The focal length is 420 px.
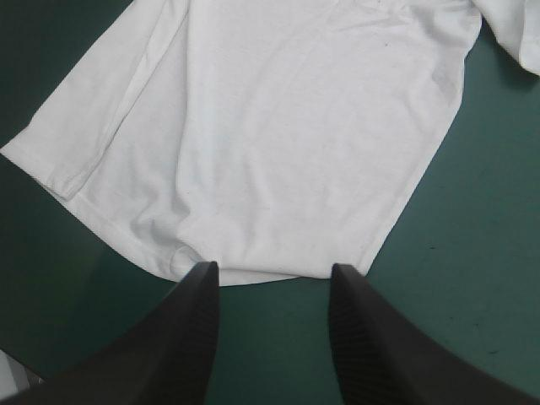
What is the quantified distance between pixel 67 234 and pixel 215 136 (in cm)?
18.2

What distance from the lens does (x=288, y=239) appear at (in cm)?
38.4

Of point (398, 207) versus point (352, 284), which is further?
point (398, 207)

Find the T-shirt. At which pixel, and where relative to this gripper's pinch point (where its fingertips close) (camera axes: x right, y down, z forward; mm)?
(295, 126), offset (25, -88, 292)

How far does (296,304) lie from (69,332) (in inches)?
8.75

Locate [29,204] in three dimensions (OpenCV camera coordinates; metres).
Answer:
(-0.257, 0.023, 0.450)

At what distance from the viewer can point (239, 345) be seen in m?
0.374

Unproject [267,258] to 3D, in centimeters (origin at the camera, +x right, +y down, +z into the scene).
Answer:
(-0.1, 6.9, 38.1)

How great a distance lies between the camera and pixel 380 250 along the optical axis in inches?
14.65

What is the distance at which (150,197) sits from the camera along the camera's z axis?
422 mm

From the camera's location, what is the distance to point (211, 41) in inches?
18.01

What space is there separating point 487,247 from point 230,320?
232 mm

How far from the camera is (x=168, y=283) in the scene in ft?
1.312

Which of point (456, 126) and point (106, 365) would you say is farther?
point (456, 126)

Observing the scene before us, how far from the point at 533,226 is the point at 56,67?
51.9 cm

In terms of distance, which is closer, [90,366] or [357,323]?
[90,366]

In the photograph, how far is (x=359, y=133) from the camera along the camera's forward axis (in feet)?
1.314

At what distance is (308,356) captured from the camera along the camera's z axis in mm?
361
